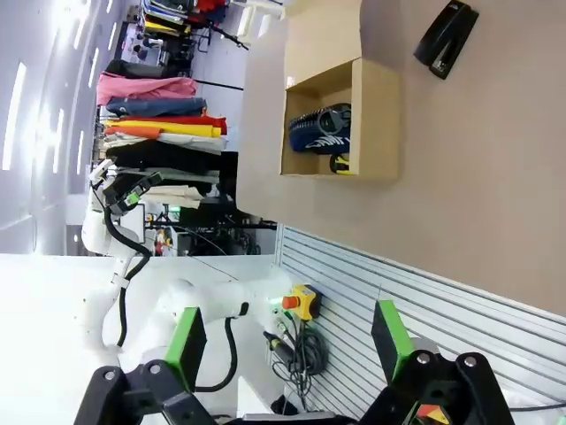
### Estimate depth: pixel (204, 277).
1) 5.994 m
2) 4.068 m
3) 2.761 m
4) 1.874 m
4

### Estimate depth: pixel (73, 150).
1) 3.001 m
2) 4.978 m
2

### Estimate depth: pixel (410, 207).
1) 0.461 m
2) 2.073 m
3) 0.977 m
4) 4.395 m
1

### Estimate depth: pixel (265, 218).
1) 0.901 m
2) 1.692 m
1

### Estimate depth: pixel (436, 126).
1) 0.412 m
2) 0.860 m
1

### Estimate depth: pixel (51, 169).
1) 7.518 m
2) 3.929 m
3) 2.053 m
2

